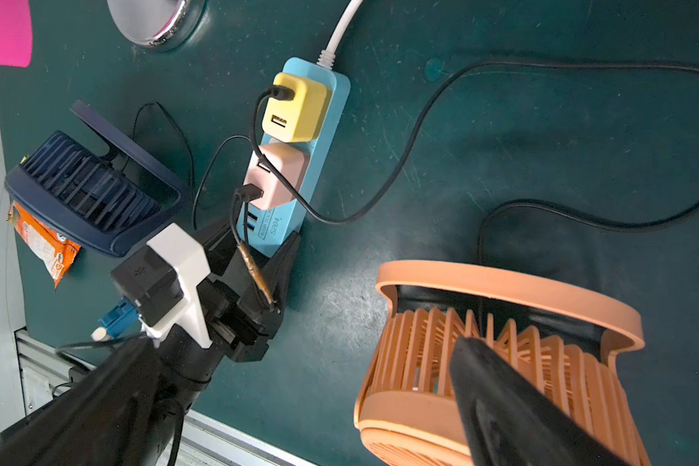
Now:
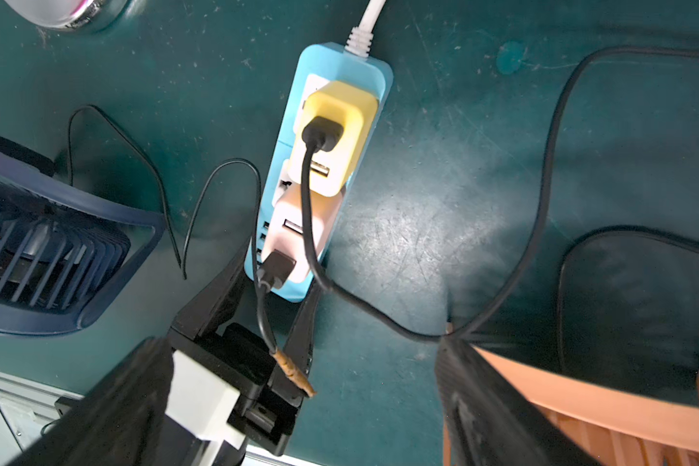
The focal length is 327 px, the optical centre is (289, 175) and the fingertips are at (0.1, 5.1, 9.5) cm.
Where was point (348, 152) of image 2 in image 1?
[298, 109]
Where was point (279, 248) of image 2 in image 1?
[253, 182]
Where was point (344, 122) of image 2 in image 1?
[296, 89]
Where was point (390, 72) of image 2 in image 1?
[347, 78]
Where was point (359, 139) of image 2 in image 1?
[307, 105]
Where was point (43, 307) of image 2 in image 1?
[92, 223]
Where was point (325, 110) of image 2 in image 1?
[284, 82]
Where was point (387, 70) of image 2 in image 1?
[342, 76]
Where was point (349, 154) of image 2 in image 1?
[299, 111]
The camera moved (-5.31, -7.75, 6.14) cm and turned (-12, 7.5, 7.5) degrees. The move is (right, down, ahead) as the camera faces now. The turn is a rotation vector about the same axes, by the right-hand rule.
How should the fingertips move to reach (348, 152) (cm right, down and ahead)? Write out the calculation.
Match in image 1: (298, 109)
Lens distortion: small
Corrected for the turn = (298, 109) rotated by (12, -7.5, -7.5) degrees = (240, 35)
Disparity in y = 35 - 152 = -117 px
Pixels from centre = 35 - 175 = -140 px
Depth = (focal length * move down - pixels from centre * move ahead) / disparity = (327 * (-7.75) - (-140) * 6.14) / (-117) = (-2534.25 - (-859.6)) / (-117) = -1674.65 / (-117) = 14.3 cm
Right of the camera = (x - centre x) * depth / focal length = (348 - 289) * 14.3 / 327 = 2.6 cm
Down from the camera = (y - centre y) * depth / focal length = (152 - 175) * 14.3 / 327 = -1.0 cm
From the fingertips = (right, down, depth) - fingertips = (2.6, -1.0, 14.3) - (0.1, 5.1, 9.5) = (2.5, -6.1, 4.8) cm
Is that point where the fingertips would close? no
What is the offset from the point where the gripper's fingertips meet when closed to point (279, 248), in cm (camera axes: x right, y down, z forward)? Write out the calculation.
Match in image 1: (253, 182)
Lens distortion: small
Corrected for the turn = (253, 182) rotated by (12, -7.5, -7.5) degrees = (204, 120)
Disparity in y = 120 - 248 = -128 px
Pixels from centre = 120 - 175 = -55 px
Depth = (focal length * move down - pixels from centre * move ahead) / disparity = (327 * (-7.75) - (-55) * 6.14) / (-128) = (-2534.25 - (-337.7)) / (-128) = -2196.55 / (-128) = 17.2 cm
Right of the camera: about -0.5 cm
Down from the camera: about 3.6 cm
From the fingertips = (right, down, depth) - fingertips = (-0.5, 3.6, 17.2) - (0.1, 5.1, 9.5) = (-0.6, -1.5, 7.7) cm
Is that point where the fingertips would close? no
